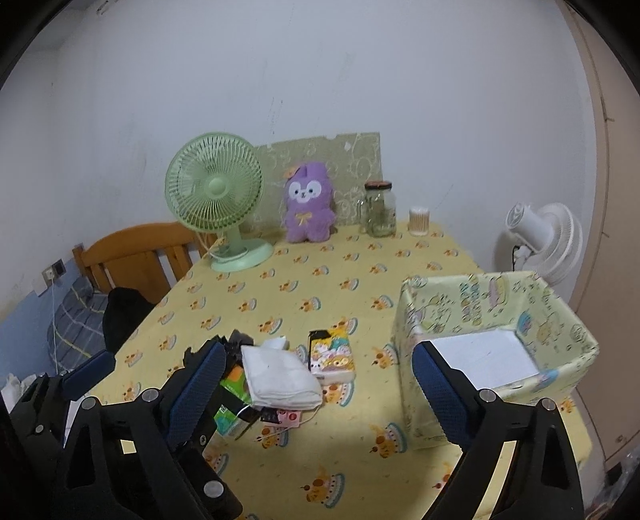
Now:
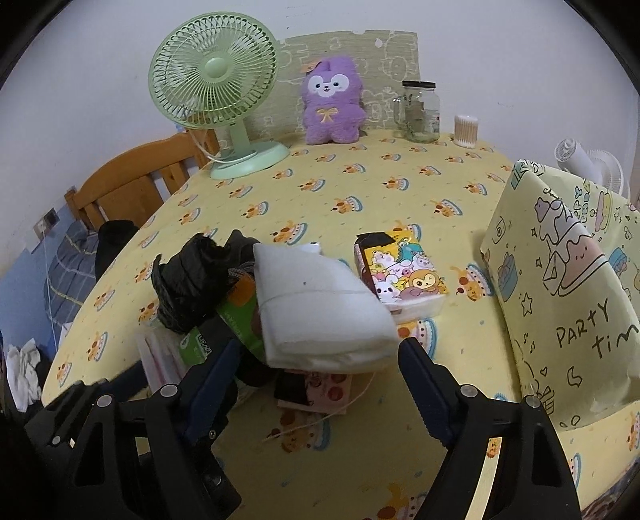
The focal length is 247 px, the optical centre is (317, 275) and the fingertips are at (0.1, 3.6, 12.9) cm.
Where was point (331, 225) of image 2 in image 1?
[298, 320]
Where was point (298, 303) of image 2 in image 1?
[265, 375]
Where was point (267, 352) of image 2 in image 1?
[251, 397]
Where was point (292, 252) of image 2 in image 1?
[262, 349]
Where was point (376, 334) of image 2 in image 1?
[306, 390]
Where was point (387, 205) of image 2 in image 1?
[338, 304]
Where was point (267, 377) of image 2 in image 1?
[256, 416]
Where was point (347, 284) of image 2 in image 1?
[291, 365]
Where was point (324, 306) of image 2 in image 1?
[278, 377]
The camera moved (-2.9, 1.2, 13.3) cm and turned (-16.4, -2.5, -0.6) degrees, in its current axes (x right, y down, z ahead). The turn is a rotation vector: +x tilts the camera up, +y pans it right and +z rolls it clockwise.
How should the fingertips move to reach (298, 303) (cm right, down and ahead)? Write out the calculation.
Match in image 1: (265, 375)
Lens distortion: too large to triangulate
Estimated depth ≈ 12.1 cm
Right of the camera = (x - centre x) * depth / focal length = (298 - 317) * 12.1 / 247 = -0.9 cm
Down from the camera = (y - centre y) * depth / focal length = (303 - 275) * 12.1 / 247 = 1.4 cm
From the fingertips = (right, down, depth) - fingertips = (-0.9, 1.4, 12.1) - (0.1, 3.6, 12.9) = (-1.0, -2.2, -0.8) cm
Between the fingers? no
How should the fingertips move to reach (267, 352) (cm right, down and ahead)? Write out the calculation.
Match in image 1: (251, 397)
Lens distortion: too large to triangulate
Estimated depth ≈ 11.0 cm
Right of the camera ≈ -2.4 cm
Down from the camera ≈ 3.6 cm
From the fingertips = (right, down, depth) - fingertips = (-2.4, 3.6, 11.0) - (0.1, 3.6, 12.9) = (-2.5, 0.0, -1.9) cm
Between the fingers? maybe
